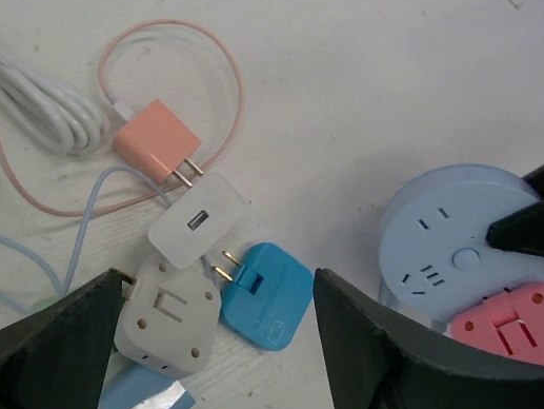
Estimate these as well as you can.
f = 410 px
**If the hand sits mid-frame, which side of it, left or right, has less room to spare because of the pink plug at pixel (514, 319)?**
right

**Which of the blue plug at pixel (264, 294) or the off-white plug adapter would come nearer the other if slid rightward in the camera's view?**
the off-white plug adapter

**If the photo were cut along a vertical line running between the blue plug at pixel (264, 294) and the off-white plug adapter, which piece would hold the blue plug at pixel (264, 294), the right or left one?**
right

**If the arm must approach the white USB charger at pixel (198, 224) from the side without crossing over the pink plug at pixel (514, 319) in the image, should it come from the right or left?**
left

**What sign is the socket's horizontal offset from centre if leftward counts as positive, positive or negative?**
negative

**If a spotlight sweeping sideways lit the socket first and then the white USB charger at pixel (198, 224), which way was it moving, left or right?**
left

